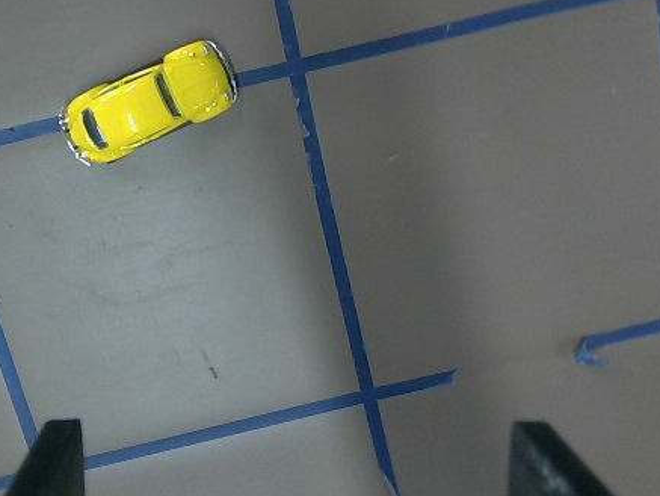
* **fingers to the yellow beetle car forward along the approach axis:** 25.7 centimetres.
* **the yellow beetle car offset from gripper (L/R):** Left: 4.1 centimetres.
